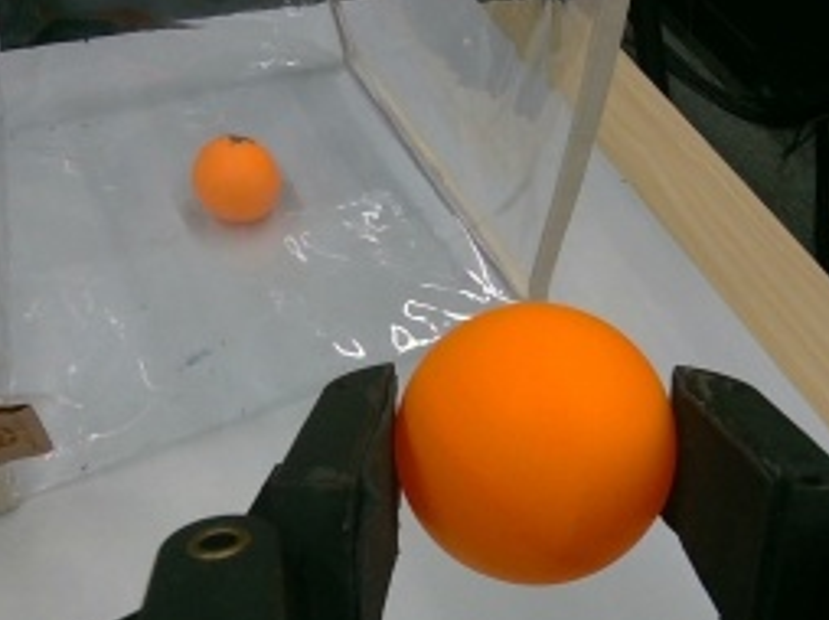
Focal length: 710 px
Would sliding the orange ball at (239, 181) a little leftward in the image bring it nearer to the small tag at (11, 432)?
yes
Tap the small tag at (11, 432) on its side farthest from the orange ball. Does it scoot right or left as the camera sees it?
right
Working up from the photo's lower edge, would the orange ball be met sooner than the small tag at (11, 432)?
no
